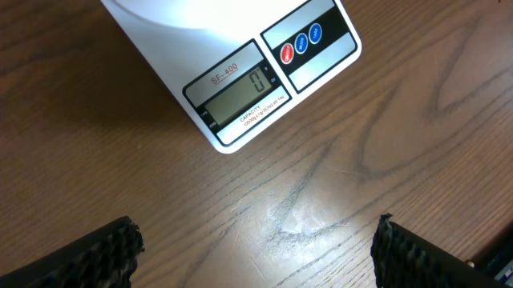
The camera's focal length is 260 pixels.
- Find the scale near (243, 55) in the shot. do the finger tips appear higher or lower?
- In the shot, the finger tips appear lower than the scale near (243, 55).
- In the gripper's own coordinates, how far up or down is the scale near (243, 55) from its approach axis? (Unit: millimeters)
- Shift 46 millimetres up.
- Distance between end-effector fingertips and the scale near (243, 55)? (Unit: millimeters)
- Distance is 142 millimetres.
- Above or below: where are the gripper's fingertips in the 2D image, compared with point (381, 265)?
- In the 2D image, the gripper's fingertips are above point (381, 265).
